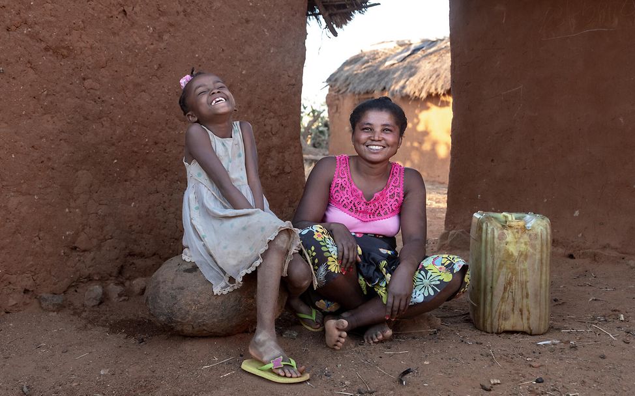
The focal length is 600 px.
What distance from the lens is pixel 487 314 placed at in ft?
9.67

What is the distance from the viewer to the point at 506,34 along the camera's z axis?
4.71 meters

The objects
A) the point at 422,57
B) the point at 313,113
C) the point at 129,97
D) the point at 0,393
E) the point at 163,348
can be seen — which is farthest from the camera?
the point at 313,113

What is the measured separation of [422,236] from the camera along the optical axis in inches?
117

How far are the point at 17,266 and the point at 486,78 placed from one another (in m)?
3.66

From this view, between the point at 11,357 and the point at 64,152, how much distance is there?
1.02 m

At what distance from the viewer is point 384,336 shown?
281 centimetres

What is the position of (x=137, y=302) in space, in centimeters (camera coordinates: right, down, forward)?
(-100, 58, 335)

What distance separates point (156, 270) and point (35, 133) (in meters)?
0.90

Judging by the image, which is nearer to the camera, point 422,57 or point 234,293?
point 234,293

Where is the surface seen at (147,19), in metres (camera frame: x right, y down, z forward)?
(-0.94, -0.99, 3.32)

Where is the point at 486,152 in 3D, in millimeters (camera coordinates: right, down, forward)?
(1371, -373, 4879)

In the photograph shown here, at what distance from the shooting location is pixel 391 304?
9.01 ft

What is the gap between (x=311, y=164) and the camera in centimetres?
1220

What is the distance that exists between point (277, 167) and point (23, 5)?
5.60 ft

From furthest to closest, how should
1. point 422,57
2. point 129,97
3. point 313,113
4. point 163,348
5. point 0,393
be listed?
point 313,113 → point 422,57 → point 129,97 → point 163,348 → point 0,393

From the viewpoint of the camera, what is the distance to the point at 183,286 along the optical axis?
8.95 feet

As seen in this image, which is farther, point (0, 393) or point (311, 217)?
point (311, 217)

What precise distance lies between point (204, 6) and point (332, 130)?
1037 centimetres

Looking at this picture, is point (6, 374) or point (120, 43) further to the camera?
point (120, 43)

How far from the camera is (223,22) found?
365 centimetres

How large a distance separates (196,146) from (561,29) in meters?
2.97

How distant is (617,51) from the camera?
13.4 feet
